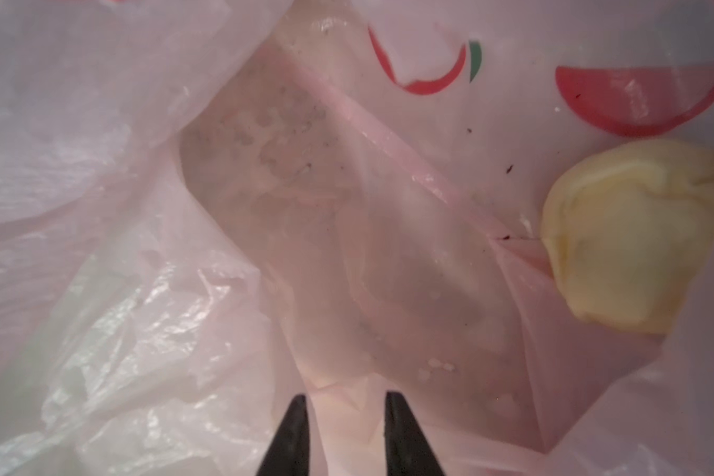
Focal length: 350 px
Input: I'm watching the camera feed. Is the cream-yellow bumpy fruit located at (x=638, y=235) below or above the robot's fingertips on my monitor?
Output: above
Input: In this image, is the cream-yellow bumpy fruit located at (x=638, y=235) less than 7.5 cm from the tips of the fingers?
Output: no
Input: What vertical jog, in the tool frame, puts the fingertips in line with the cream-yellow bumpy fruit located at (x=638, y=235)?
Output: up by 2.3 cm
